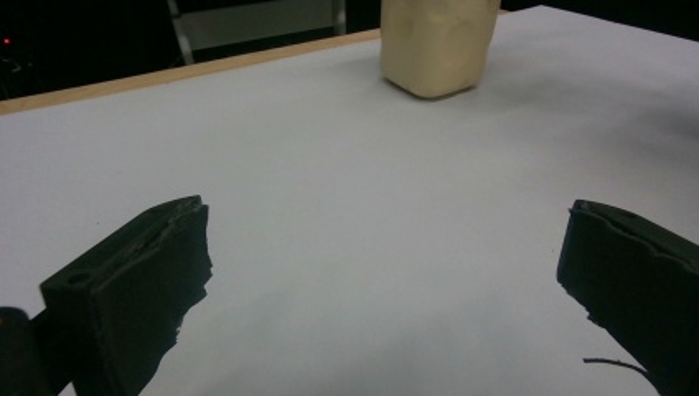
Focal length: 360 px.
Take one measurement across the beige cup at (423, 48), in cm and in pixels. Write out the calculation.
True size: about 9.5 cm
Endpoints: (381, 48), (487, 48)
Size in the image = 487 - 381 = 106 px
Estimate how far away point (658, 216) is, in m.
0.22
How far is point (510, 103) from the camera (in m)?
0.33
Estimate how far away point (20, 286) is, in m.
0.18
